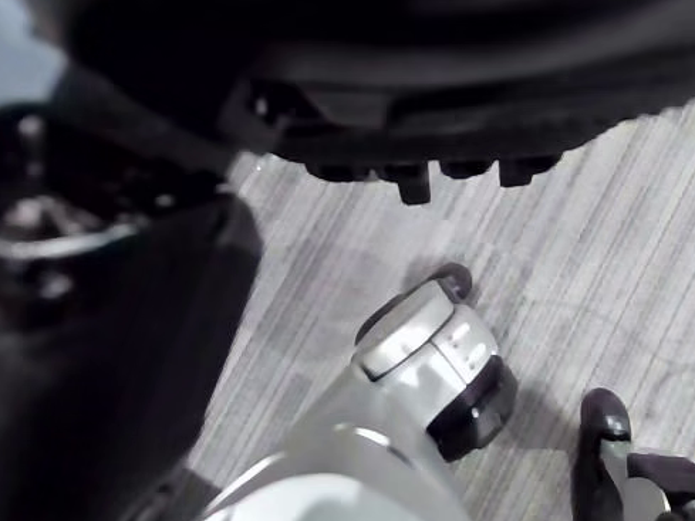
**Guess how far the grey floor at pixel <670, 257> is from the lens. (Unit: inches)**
Close to 22.3 inches.

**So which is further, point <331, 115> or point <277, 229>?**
Point <277, 229> is the farther one.

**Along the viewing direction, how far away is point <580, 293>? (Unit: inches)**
23.3 inches, roughly.

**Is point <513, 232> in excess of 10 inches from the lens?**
yes

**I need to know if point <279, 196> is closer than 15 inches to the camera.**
no

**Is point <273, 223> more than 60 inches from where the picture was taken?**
no

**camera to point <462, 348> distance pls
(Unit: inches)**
Its depth is about 10.1 inches.

